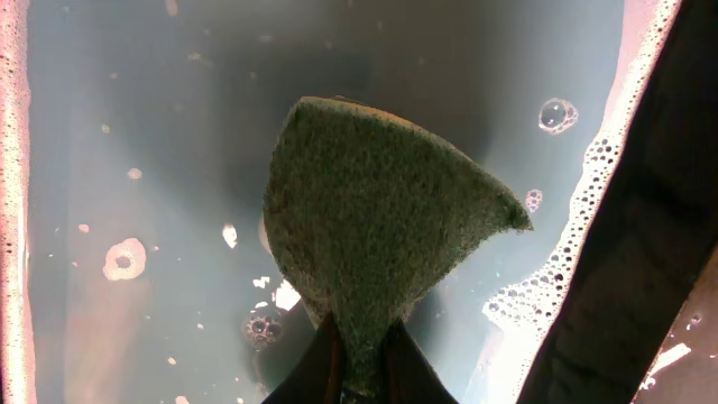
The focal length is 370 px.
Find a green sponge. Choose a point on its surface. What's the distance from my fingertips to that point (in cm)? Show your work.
Where the fingertips would meet: at (358, 331), depth ≈ 9.5 cm
Green sponge: at (385, 205), depth ≈ 8.3 cm
Forward = object depth - fingertip depth = 8.3 - 9.5 = -1.2 cm
Right of the fingertips ≈ 0.6 cm
Down from the fingertips ≈ -3.3 cm
Total distance = sqrt(forward^2 + right^2 + down^2) = sqrt((-1.2)^2 + 0.6^2 + (-3.3)^2) = 3.6 cm
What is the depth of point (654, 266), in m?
0.10
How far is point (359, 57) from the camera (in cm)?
9.8
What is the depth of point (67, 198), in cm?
10.0
